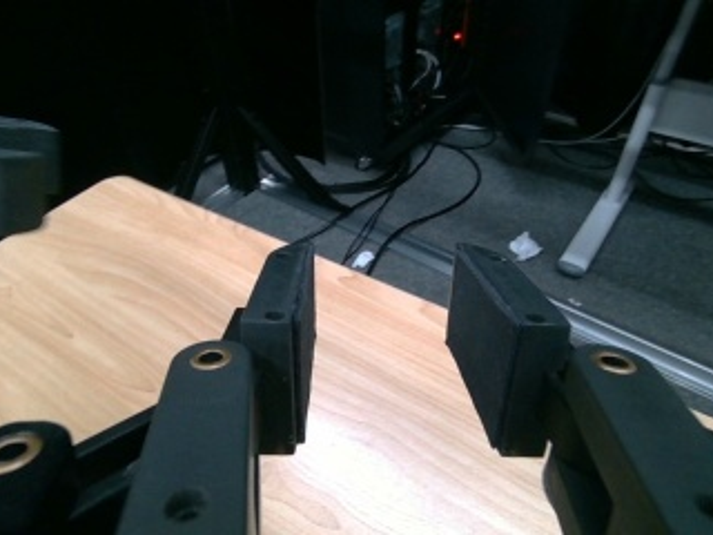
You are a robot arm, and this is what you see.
excess range of point (437, 63) relative to point (411, 451): 56 inches
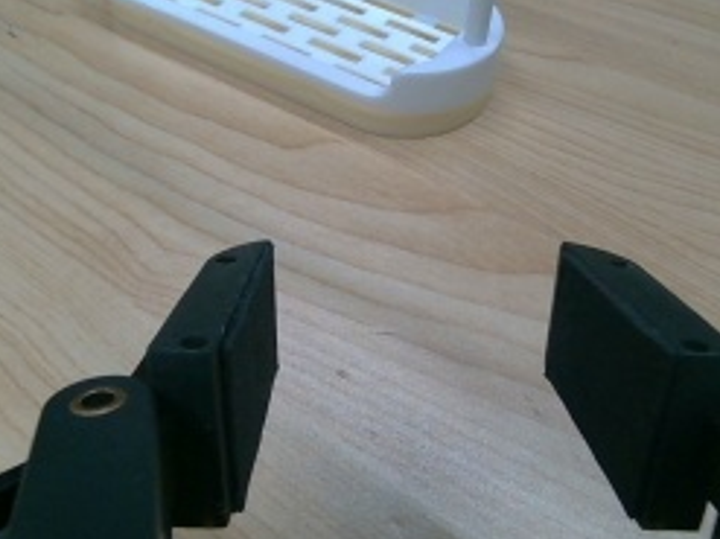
excess range of point (415, 179) relative to point (182, 511): 5 inches
